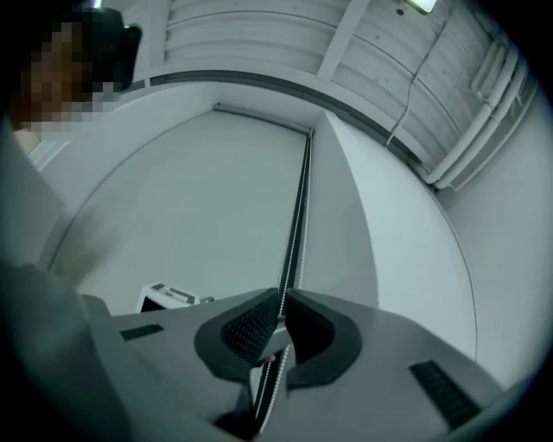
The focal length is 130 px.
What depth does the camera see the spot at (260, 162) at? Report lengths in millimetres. About 500 millimetres.
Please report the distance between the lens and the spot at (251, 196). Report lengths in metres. About 0.395 metres from the camera.
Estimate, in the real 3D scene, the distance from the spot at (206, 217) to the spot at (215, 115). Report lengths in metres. Just about 0.816 metres.
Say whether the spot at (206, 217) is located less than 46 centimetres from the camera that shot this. Yes
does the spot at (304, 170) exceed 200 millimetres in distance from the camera Yes
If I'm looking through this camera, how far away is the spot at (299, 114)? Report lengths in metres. Roughly 0.759 metres from the viewpoint.
